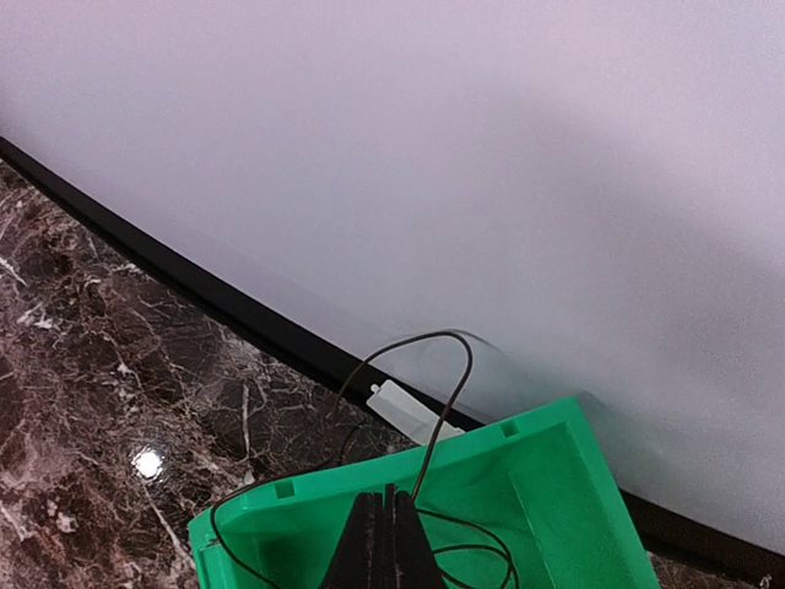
Prompt: To grab the marble at [140, 411], should the gripper move toward the right or left side of the image?
Response: left

Prompt: Is the claim 'the marble at [140, 411] is not on the left side of the photo' correct?
Response: no

